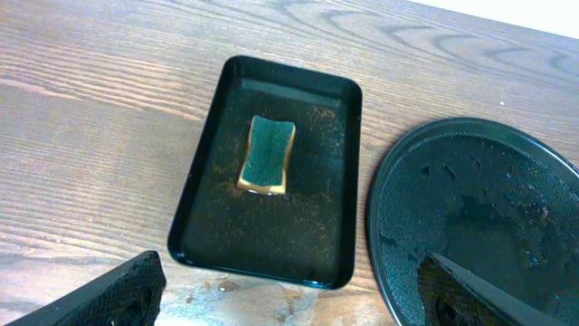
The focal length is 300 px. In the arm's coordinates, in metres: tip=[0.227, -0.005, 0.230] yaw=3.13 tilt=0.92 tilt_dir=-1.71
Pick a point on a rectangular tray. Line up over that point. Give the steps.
Rectangular tray: at (289, 271)
Going straight down, the gripper lands at: (253, 293)
Gap right in the image ~ 0.039 m
Gap up in the image ~ 0.022 m
Image right, in the arm's axes = (cos(yaw), sin(yaw)) = (cos(3.13), sin(3.13)) = (-1.000, 0.012)
Image up, in the arm's axes = (-sin(yaw), cos(yaw)) = (-0.012, -1.000)
Move = gap right * image right + gap up * image up = 0.039 * (-1.000, 0.012) + 0.022 * (-0.012, -1.000) = (-0.039, -0.022) m
Target = tip + move = (0.227, -0.005) + (-0.039, -0.022) = (0.188, -0.027) m
Length of the move = sqrt((-0.039)**2 + (-0.022)**2) = 0.045 m
Lined up already (within 0.02 m)? 0.045 >= 0.02, so no
